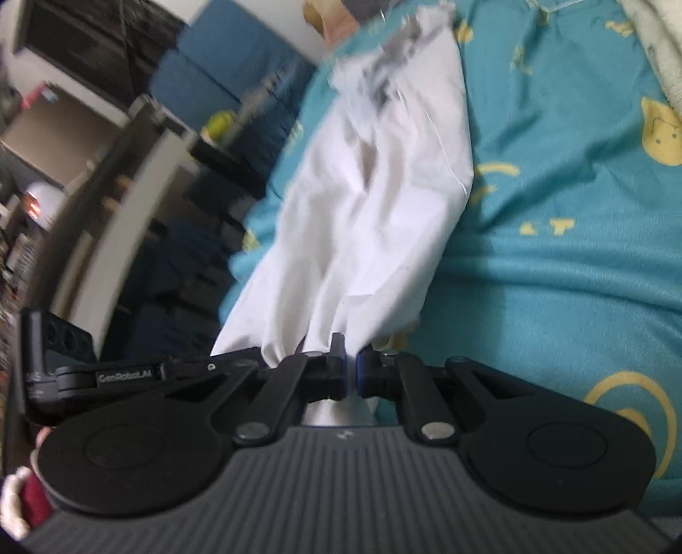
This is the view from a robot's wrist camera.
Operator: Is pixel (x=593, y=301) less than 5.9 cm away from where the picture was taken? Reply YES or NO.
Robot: NO
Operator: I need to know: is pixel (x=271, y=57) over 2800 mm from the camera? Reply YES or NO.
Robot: NO
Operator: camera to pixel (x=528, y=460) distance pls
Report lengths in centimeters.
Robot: 4.3 cm
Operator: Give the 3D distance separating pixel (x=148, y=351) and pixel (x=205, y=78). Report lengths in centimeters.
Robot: 123.0 cm
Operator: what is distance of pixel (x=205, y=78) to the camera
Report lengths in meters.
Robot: 1.214 m
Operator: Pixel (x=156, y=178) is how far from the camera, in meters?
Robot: 0.727 m
